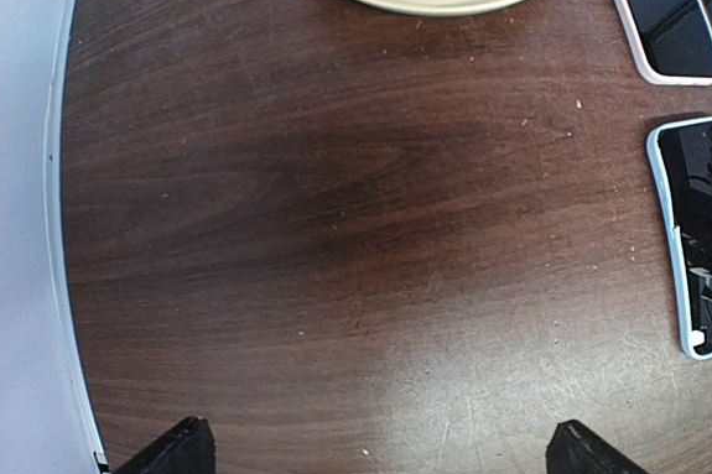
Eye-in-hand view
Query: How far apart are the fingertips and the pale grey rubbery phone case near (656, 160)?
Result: 22.7 centimetres.
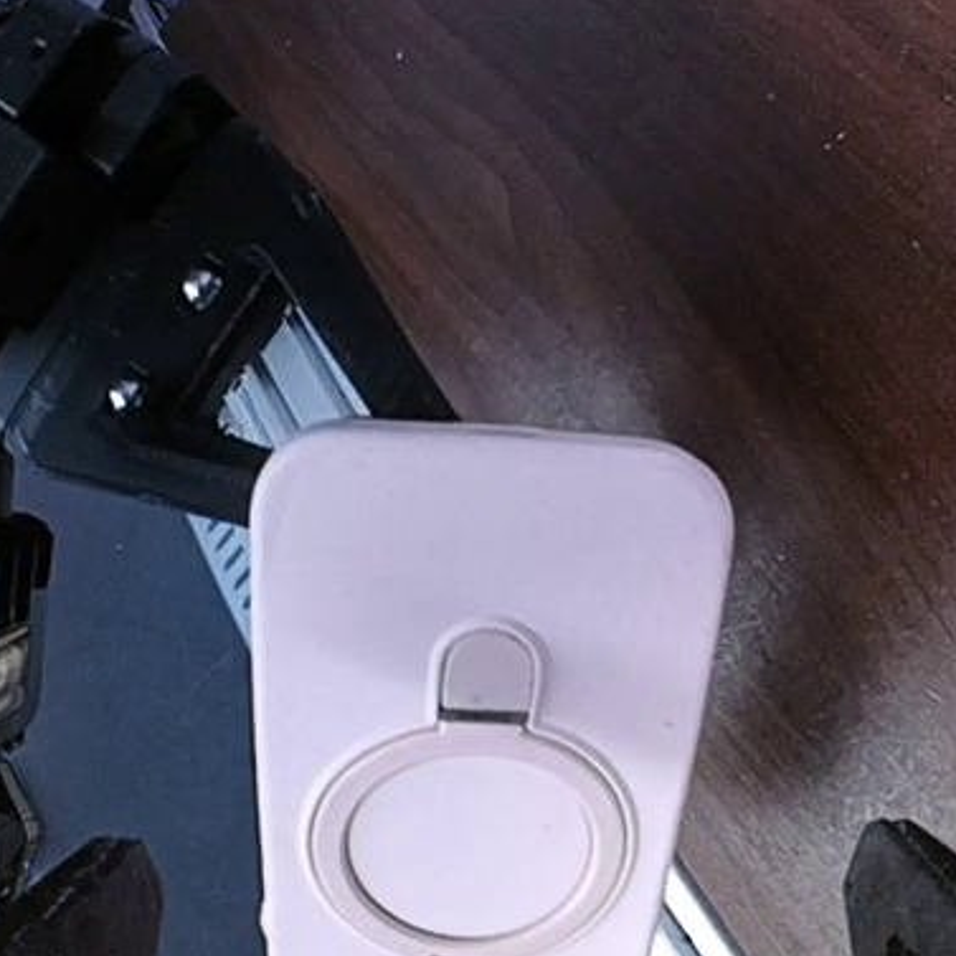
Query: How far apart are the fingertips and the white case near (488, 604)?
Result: 4.5 centimetres.
